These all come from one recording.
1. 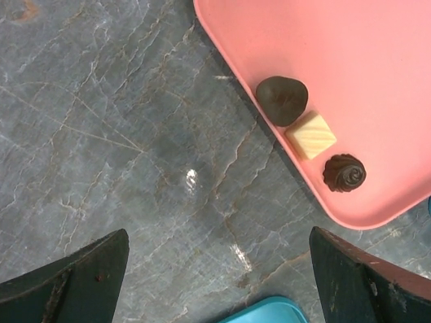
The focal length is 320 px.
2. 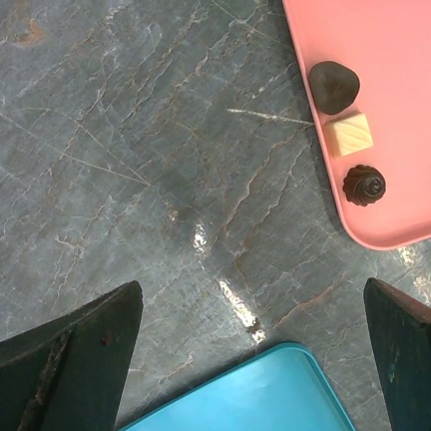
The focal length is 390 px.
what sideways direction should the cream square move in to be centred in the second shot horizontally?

left

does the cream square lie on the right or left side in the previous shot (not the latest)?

right

